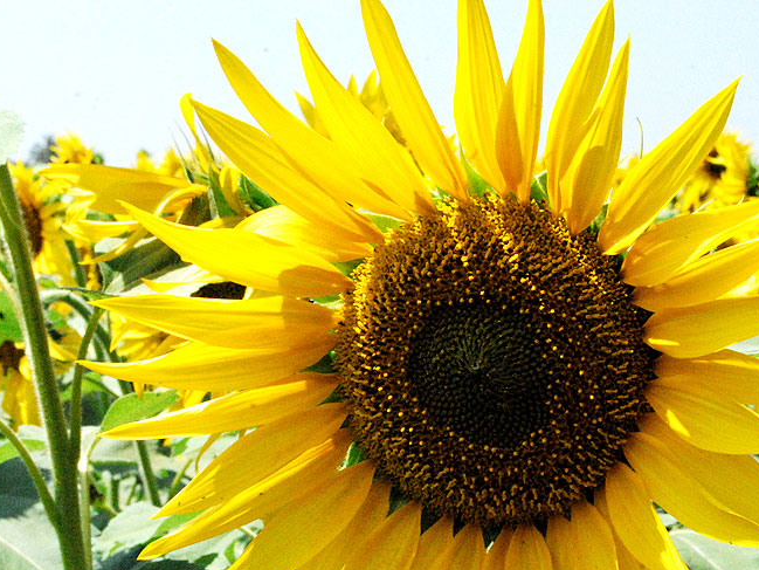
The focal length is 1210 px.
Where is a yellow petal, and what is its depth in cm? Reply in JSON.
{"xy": [213, 366], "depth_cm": 45.9}
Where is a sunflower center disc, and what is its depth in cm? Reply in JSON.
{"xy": [492, 363], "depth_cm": 46.1}
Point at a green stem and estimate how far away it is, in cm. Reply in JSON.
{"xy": [13, 441], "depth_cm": 58.1}
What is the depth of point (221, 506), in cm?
46.1
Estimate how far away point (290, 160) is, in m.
0.46
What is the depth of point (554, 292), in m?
0.45
